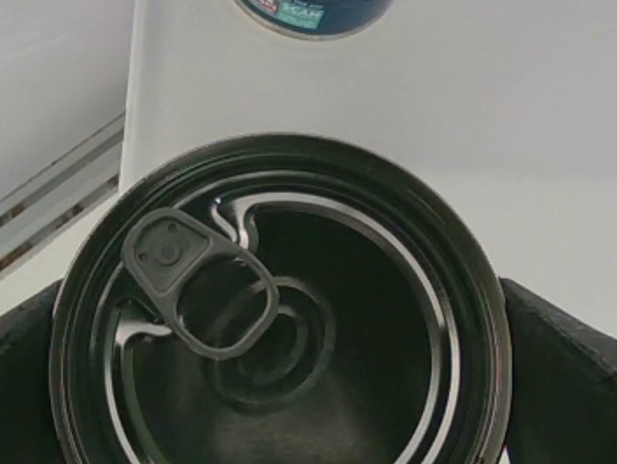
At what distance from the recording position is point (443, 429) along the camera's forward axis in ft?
0.394

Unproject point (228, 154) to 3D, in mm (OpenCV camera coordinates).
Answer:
(-14, -13, 117)

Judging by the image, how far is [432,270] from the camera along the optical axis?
12.3cm

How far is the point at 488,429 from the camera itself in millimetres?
118

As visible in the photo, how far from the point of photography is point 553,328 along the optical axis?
11.2 centimetres

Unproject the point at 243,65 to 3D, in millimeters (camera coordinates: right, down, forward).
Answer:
(-27, -68, 278)

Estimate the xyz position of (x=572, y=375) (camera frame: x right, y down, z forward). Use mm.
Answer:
(39, 21, 101)

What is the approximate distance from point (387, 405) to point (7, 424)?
6.4cm

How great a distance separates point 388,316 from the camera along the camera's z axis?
0.126 m

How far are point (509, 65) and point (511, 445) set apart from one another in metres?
0.212

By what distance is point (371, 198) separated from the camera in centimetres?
12.1

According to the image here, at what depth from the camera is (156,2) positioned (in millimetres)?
274

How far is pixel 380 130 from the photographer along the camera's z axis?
0.930ft

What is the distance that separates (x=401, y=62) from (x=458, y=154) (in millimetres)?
48

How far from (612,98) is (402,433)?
0.784ft

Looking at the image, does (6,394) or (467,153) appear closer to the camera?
(6,394)

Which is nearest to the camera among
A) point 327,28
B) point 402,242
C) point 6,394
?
point 6,394

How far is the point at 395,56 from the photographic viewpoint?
0.294 metres

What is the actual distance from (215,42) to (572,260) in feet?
0.567

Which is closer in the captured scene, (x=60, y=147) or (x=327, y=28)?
(x=327, y=28)

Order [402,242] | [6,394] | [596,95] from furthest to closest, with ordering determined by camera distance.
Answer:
[596,95] → [402,242] → [6,394]

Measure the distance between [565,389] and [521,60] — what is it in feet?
0.757

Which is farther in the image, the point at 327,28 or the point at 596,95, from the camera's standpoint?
the point at 596,95
